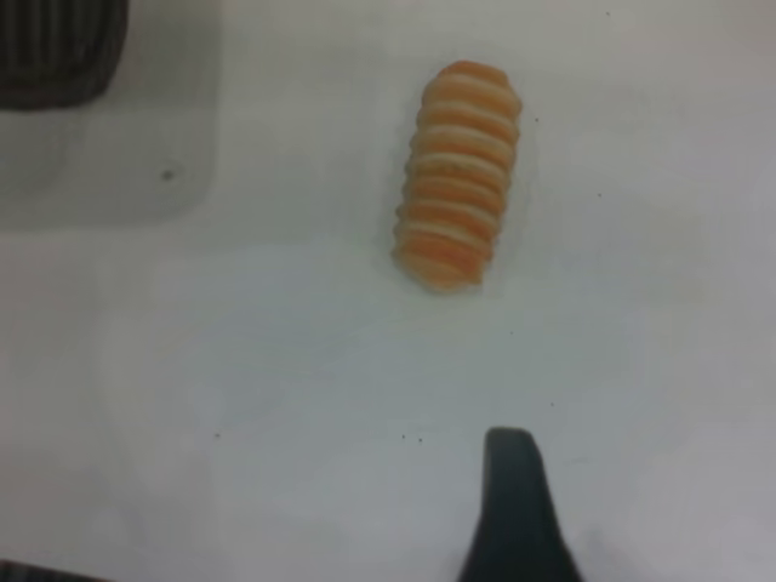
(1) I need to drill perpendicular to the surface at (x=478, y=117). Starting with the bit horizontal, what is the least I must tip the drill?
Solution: 80°
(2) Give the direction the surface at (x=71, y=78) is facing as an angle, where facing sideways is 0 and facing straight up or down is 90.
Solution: 15°
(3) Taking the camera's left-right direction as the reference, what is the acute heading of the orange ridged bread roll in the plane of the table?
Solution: 79°
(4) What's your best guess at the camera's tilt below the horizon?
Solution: 71°
